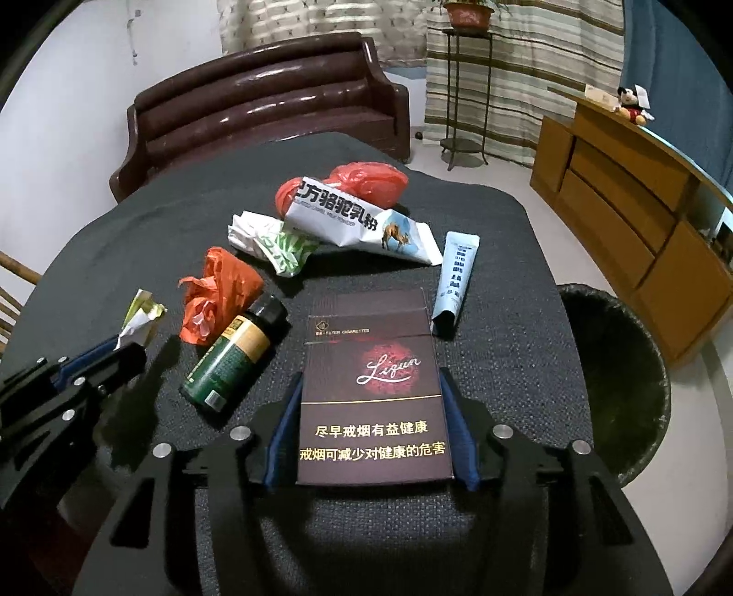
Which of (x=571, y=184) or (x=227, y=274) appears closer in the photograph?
(x=227, y=274)

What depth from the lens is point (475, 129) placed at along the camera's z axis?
1571mm

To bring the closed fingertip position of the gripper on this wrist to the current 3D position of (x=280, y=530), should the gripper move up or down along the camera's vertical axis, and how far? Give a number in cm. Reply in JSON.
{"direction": "down", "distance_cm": 5.4}

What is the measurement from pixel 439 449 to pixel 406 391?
25 millimetres

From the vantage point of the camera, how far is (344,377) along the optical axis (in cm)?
10.4

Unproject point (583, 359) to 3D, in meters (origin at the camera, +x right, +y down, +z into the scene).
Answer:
(0.306, 0.073, 0.316)

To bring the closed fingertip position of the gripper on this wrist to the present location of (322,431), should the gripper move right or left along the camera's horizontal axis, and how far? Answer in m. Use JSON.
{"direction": "left", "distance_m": 0.018}

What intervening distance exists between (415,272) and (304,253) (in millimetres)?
68

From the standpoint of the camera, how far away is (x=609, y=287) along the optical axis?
0.90m

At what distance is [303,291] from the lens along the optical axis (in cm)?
16.7

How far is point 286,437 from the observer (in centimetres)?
8.1

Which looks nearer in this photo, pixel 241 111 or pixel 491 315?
pixel 491 315

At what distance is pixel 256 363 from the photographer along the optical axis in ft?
0.45

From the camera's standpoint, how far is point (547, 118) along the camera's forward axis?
1027 mm

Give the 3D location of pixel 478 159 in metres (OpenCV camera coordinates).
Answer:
(0.735, -1.020, 1.630)

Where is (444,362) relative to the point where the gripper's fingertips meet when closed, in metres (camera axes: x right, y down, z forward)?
(0.034, -0.011, 0.001)

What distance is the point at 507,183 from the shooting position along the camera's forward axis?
145.8 cm

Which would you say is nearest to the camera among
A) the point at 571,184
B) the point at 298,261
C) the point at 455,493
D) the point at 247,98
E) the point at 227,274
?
the point at 455,493

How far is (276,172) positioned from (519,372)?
0.36 metres

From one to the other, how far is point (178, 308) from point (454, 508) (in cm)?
20.2

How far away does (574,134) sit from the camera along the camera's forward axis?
858mm

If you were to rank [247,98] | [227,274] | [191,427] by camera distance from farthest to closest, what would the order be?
[247,98] → [227,274] → [191,427]

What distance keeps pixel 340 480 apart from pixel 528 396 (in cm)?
9.2

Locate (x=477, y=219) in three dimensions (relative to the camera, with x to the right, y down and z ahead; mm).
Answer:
(84, -71, 204)

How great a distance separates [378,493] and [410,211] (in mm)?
194

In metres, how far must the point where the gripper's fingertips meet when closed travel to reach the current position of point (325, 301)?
0.04

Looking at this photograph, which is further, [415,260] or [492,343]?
[415,260]
